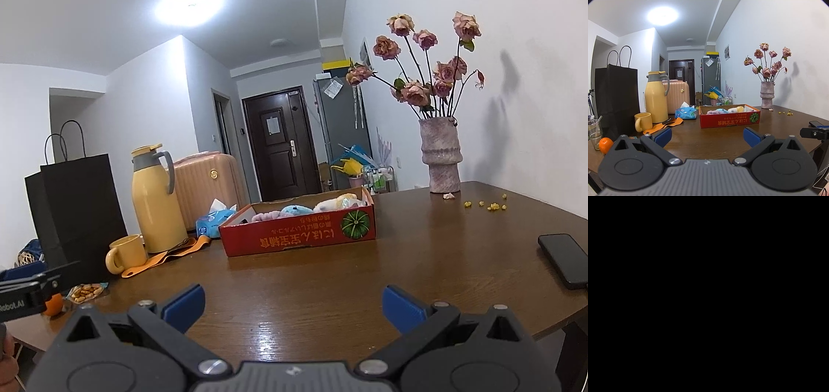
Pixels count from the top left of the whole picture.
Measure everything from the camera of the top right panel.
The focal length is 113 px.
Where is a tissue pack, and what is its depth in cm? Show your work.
Position in the image: (686, 113)
Opposite edges: (675, 113), (696, 112)
Size in the image = √((696 − 675)² + (113 − 112)²) = 21 px
Actual size ≈ 13.3 cm
Distance = focal length × actual size ÷ size in the image = 113 × 13.3 ÷ 21 = 71.6 cm
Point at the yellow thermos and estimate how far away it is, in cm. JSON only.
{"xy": [656, 98], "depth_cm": 59.5}
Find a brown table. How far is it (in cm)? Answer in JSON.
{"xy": [708, 140], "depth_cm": 41.7}
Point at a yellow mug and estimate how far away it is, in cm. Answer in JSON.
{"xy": [643, 122], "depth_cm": 47.1}
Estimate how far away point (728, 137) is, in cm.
43.0
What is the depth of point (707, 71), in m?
3.303
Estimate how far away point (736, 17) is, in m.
1.705
